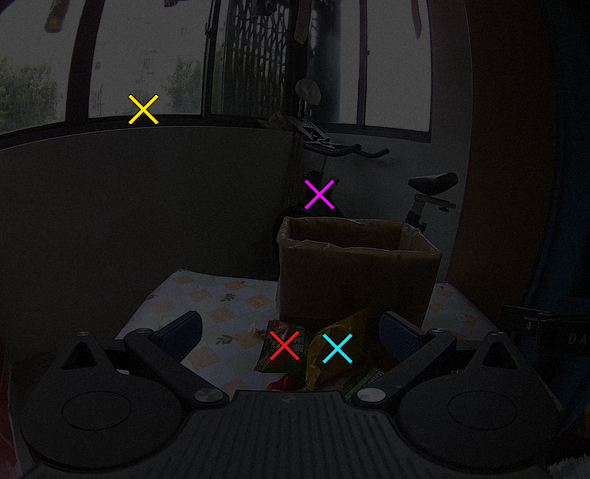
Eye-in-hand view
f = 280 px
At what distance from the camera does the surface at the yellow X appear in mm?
1087
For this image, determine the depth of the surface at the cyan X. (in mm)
334
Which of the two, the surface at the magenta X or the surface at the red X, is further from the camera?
surface at the magenta X
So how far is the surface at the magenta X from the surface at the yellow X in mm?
1017
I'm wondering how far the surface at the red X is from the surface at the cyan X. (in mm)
74
